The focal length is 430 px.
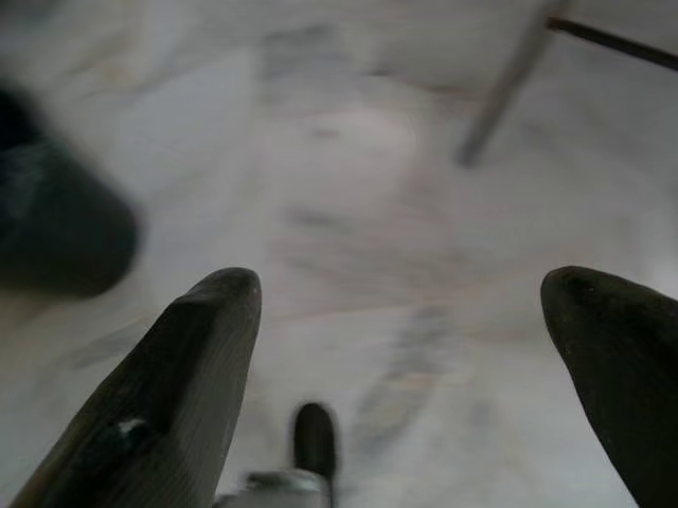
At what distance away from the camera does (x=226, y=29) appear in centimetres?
86.9

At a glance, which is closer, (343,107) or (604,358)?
(604,358)

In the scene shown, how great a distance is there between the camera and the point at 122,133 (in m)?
0.840

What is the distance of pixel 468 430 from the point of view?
66.0cm

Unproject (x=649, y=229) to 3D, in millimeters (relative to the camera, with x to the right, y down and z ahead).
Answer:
(592, -38, 810)

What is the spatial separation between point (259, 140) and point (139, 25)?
357 millimetres

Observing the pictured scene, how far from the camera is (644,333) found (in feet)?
0.218

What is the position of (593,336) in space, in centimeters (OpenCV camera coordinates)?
(4.7, 1.6, 7.9)

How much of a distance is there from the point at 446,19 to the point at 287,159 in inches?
16.72

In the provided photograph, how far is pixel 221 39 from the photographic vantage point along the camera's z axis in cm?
86.5

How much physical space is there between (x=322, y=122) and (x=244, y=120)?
0.153 meters

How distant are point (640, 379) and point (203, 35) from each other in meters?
0.974

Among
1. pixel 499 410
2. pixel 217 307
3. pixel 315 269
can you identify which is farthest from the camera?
pixel 315 269

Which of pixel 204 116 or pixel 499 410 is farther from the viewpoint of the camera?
pixel 204 116

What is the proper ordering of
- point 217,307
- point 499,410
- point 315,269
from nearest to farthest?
1. point 217,307
2. point 499,410
3. point 315,269

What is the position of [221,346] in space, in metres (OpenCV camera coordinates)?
(-0.019, 0.016, 0.072)

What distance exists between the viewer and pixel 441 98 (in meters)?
0.830

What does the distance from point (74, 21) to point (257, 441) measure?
0.899m

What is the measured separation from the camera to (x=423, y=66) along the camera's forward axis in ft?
2.755

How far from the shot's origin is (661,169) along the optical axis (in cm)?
82.6

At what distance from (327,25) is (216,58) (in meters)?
0.232

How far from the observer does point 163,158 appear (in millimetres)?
831

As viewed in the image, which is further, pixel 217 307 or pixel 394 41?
pixel 394 41
